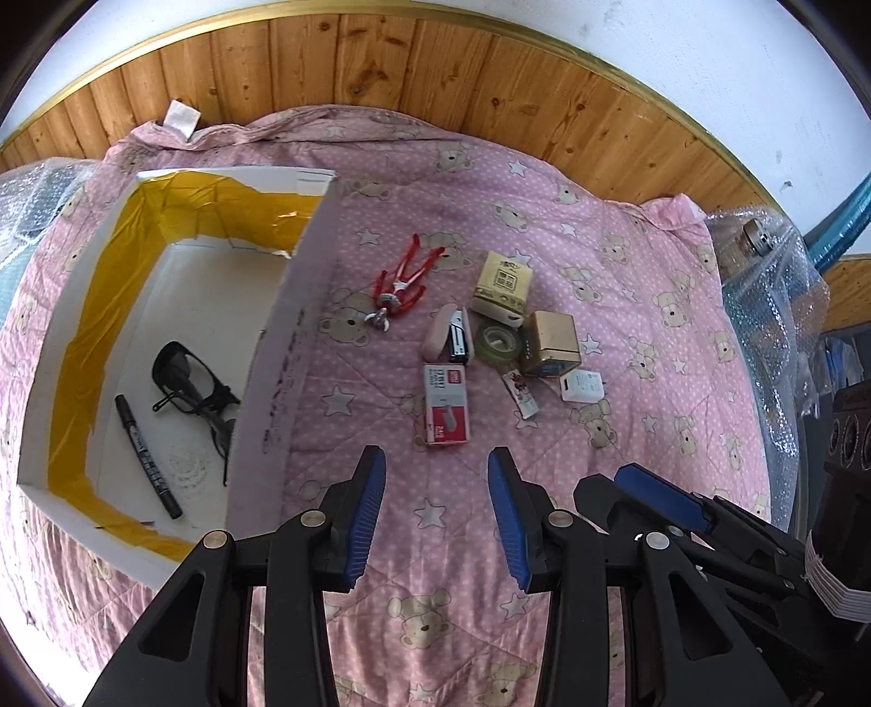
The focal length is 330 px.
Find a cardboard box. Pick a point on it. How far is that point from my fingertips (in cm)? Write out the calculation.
Where the fingertips would meet: pixel (434, 455), depth ≈ 13.1 cm
Cardboard box: pixel (446, 401), depth ≈ 28.6 cm
Ahead = object depth − fingertip depth = 28.6 − 13.1 = 15.5 cm
Right of the fingertips ≈ 1.0 cm
Down from the fingertips ≈ -0.6 cm
Straight-line distance = √(ahead² + right² + down²) = √(15.5² + 1.0² + (-0.6)²) = 15.5 cm
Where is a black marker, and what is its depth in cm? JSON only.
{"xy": [164, 492], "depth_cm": 20.6}
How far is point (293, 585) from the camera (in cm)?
5.4
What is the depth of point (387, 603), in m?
0.230
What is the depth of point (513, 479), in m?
0.099
